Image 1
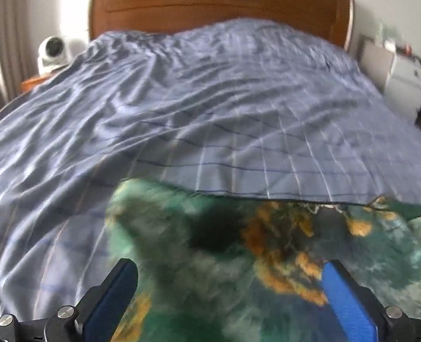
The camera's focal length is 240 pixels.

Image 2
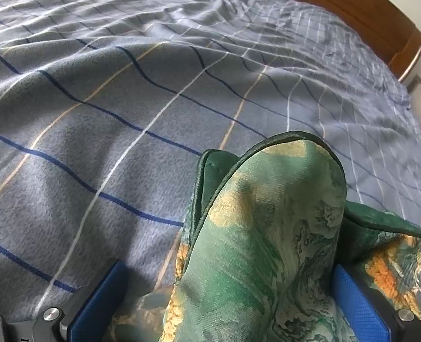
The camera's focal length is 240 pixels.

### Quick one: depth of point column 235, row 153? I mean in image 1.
Roughly 37.1 centimeters.

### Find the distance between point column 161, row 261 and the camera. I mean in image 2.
Roughly 10.0 centimeters.

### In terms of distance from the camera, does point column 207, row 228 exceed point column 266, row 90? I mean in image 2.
No.

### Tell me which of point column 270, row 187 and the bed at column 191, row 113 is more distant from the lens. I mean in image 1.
The bed at column 191, row 113.

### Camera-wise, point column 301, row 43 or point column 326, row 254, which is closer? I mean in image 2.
Point column 326, row 254.

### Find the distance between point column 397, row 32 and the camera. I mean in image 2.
Roughly 100.5 centimeters.

